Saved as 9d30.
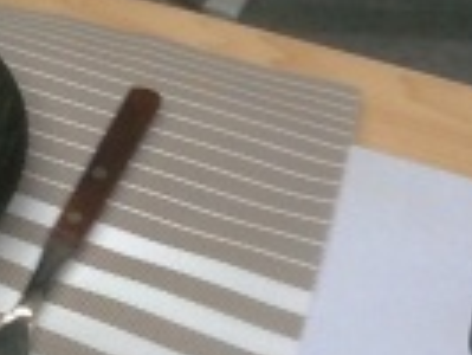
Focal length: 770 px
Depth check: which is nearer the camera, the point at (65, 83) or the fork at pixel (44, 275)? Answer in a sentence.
Pretty sure it's the fork at pixel (44, 275).

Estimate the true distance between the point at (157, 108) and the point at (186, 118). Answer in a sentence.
They're about 1.6cm apart.

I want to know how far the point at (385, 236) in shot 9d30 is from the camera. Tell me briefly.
Close to 33.8cm.

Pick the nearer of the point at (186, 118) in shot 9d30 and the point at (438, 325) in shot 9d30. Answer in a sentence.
It's the point at (438, 325) in shot 9d30.

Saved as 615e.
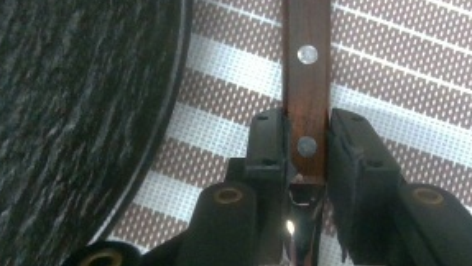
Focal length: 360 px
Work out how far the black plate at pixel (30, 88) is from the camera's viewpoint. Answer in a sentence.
The camera is 10.8cm from the black plate at pixel (30, 88).

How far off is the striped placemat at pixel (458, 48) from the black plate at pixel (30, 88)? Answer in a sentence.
I'd say 13.0cm.

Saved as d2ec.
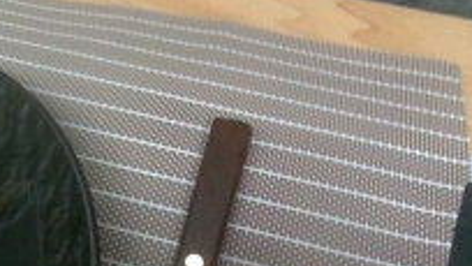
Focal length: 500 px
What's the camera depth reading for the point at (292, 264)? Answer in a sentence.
It's 18.0cm away.

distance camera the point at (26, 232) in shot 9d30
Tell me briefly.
30.5cm or so.

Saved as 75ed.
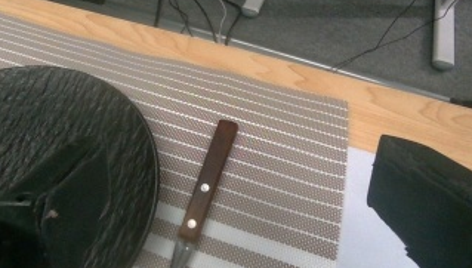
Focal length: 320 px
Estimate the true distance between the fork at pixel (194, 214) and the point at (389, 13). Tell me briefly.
Around 147.4cm.

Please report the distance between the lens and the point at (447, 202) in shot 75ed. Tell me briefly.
Close to 7.2cm.

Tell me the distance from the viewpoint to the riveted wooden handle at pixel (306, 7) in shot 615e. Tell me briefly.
8.6cm from the camera.

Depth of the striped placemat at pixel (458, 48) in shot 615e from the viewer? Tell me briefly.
Looks like 10.7cm.

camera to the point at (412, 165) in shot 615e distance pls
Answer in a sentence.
I'd say 10.6cm.

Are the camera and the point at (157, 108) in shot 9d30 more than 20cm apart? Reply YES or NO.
YES

